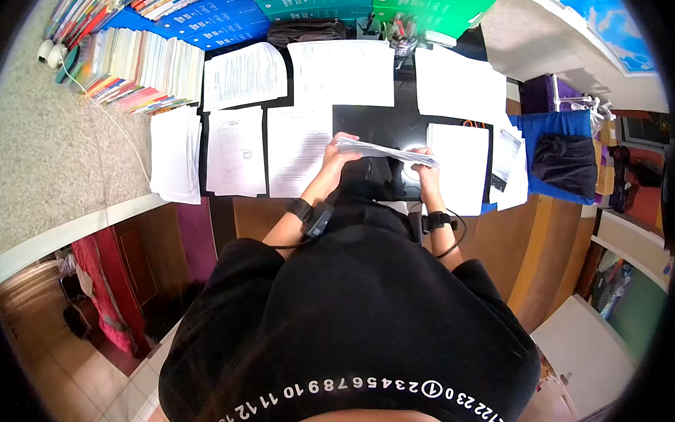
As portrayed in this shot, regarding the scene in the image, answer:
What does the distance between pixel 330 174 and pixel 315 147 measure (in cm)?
26.9

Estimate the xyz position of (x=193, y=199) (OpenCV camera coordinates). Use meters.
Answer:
(-0.533, -0.037, 0.731)

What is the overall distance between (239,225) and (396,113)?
4.212ft

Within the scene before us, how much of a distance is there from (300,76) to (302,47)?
0.099m

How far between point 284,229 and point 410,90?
1.837ft

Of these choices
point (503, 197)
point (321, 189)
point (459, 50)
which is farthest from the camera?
point (503, 197)

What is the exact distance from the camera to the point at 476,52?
1.808 feet

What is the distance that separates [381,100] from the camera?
63.5 centimetres

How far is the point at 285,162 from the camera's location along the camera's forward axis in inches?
28.00

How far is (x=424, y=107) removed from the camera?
0.639 metres

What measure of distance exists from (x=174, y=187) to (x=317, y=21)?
752 millimetres

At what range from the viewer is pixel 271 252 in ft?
1.274

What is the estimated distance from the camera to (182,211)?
60.22 inches

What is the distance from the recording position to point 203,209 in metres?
1.504

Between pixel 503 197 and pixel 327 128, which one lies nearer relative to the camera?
pixel 327 128

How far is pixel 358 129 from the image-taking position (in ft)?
2.204

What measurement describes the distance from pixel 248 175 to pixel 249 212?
0.810 metres

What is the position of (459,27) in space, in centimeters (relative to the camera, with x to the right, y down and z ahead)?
(38.9, -55.7, 46.6)

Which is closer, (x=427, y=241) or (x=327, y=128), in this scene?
(x=427, y=241)

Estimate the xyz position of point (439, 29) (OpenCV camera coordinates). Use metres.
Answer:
(0.326, -0.550, 0.493)

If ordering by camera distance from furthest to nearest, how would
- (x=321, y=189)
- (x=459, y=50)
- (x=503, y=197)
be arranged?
1. (x=503, y=197)
2. (x=459, y=50)
3. (x=321, y=189)

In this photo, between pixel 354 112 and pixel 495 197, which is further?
pixel 495 197

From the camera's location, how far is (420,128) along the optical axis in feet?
2.145
